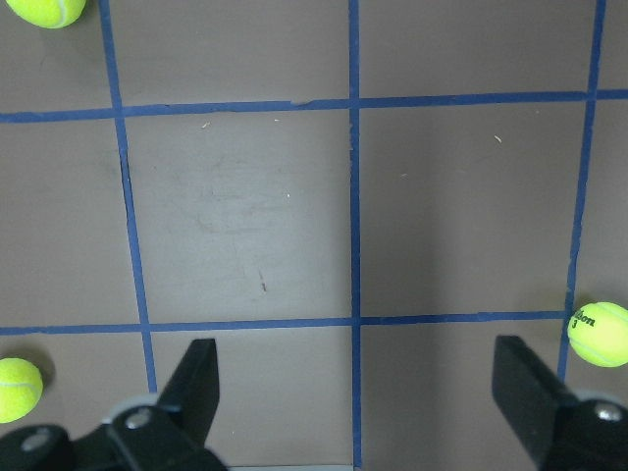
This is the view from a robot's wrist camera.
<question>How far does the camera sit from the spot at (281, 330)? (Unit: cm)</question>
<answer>~52.2 centimetres.</answer>
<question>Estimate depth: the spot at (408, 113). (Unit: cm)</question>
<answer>~46.6 centimetres.</answer>
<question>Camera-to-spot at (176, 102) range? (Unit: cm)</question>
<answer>~46.2 centimetres.</answer>
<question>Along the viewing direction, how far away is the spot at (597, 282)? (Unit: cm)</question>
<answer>~51.0 centimetres.</answer>
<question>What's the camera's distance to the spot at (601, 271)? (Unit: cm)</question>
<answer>~50.7 centimetres.</answer>
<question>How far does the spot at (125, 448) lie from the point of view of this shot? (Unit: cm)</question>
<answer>~8.9 centimetres.</answer>
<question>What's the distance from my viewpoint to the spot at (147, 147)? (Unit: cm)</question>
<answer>~47.3 centimetres.</answer>
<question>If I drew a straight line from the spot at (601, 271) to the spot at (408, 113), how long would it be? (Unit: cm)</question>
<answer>~27.9 centimetres.</answer>
